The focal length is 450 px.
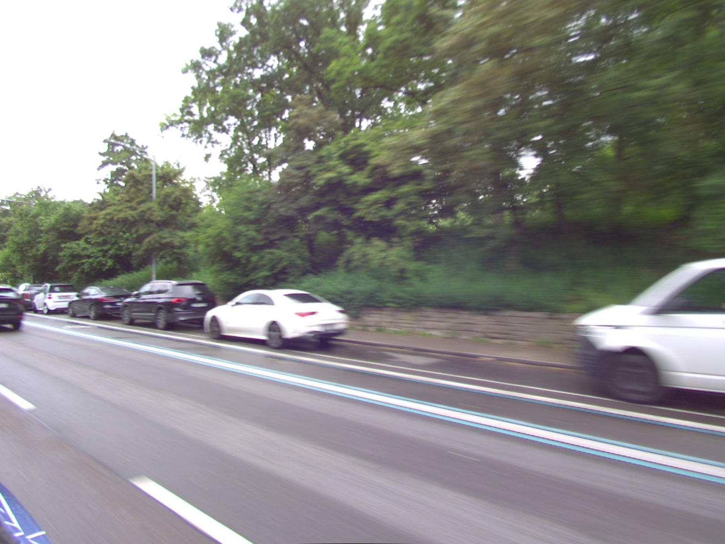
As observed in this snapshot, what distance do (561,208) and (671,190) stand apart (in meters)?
4.13

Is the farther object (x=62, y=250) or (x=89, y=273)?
(x=62, y=250)

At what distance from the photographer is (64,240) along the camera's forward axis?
104ft

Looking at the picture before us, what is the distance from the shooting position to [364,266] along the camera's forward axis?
58.1 feet

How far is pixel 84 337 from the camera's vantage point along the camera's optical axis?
12.8 metres

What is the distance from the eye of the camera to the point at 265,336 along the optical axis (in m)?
11.2

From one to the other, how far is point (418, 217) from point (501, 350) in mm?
6884

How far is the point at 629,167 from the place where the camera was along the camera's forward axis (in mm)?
11747

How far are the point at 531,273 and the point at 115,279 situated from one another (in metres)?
29.7

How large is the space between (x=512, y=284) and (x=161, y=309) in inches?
451

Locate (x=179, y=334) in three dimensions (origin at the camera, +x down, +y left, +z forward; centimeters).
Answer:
(191, 573, 1414)

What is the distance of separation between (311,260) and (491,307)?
31.4 feet

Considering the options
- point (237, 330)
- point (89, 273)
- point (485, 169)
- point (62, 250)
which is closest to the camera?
point (485, 169)

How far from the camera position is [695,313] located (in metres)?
5.73

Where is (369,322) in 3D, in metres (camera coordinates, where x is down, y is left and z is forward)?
(1.55, -0.22, 14.37)

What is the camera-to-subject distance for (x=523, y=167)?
10.9m

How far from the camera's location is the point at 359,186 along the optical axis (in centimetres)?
1794

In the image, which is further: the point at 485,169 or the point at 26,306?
the point at 26,306

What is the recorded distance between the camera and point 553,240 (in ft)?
48.6

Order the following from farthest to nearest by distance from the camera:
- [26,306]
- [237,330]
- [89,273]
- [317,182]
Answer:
[89,273]
[317,182]
[26,306]
[237,330]

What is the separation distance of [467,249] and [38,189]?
198ft

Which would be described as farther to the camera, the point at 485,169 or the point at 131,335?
the point at 131,335

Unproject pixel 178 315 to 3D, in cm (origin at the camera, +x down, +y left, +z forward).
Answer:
(140, 608, 1485)
